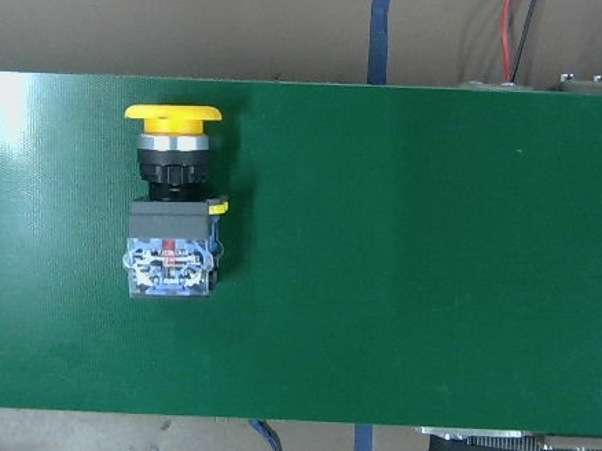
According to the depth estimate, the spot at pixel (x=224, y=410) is 28.4 cm from the camera.
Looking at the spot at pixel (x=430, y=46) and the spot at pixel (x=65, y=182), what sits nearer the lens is the spot at pixel (x=65, y=182).
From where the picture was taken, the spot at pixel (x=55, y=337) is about 28.5 cm away.
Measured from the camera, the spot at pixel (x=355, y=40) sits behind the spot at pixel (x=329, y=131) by 6.8 cm.
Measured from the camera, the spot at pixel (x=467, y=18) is 35.2 cm away.
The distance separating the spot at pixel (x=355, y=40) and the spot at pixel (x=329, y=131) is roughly 9.2 cm.
